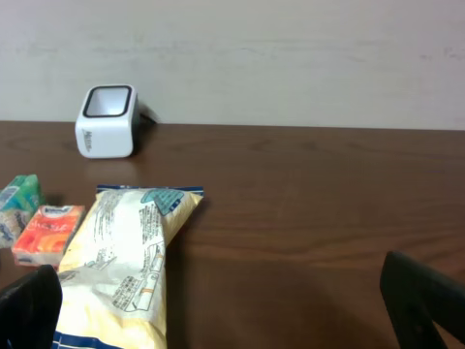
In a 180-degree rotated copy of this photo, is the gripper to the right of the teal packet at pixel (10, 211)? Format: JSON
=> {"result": "no"}
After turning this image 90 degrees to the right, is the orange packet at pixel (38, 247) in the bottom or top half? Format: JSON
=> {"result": "top"}
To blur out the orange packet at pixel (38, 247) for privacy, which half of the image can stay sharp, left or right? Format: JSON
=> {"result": "right"}
